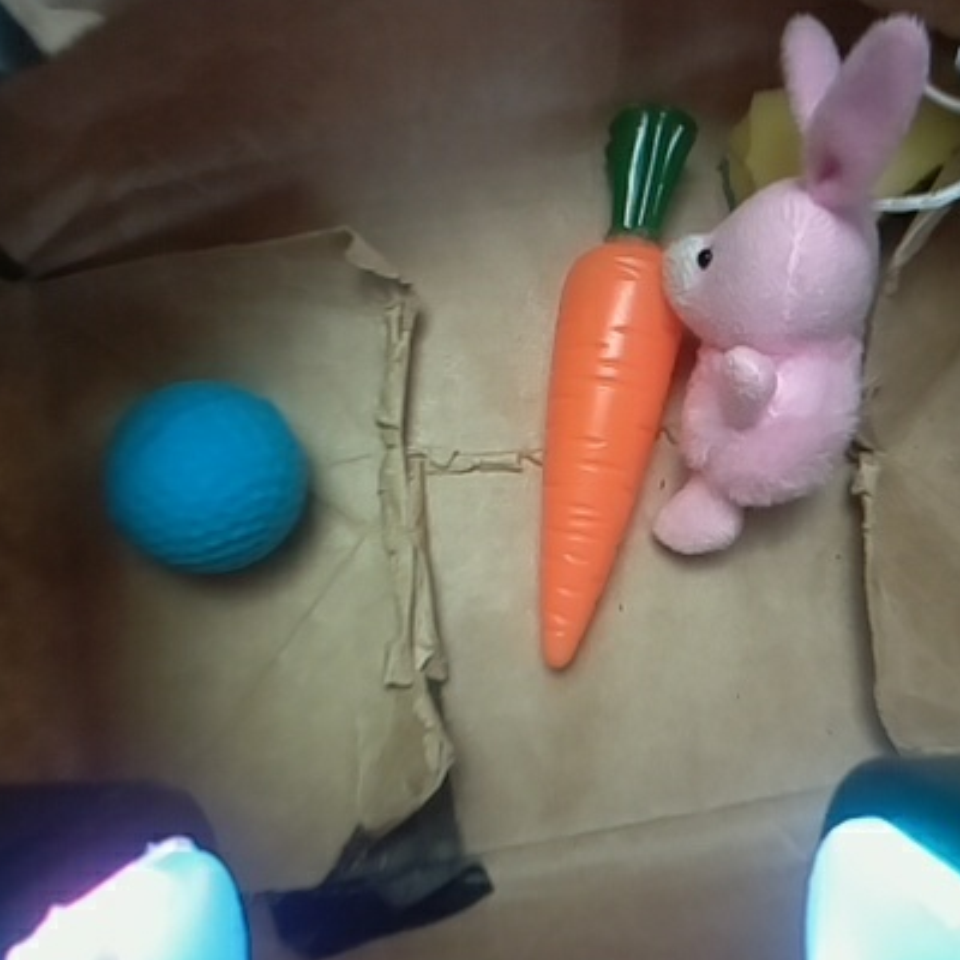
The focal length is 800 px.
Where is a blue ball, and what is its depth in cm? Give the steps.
Location: (205, 474)
Edge pixels: (104, 478), (310, 478)
Apparent size = 310 - 104 = 206 px
True size ~ 4.1 cm
Distance from the camera = focal length * true size / apparent size = 800 * 4.1 / 206 = 15.9 cm
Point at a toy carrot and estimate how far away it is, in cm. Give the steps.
Location: (598, 428)
Edge pixels: (575, 659), (649, 107)
Apparent size = sqrt((649 - 575)**2 + (659 - 107)**2) = 557 px
True size ~ 12.8 cm
Distance from the camera = focal length * true size / apparent size = 800 * 12.8 / 557 = 18.4 cm
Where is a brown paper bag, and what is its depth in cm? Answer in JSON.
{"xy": [730, 692], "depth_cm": 19.0}
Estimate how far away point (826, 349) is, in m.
0.150
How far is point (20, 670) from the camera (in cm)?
18.1
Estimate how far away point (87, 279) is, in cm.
18.8
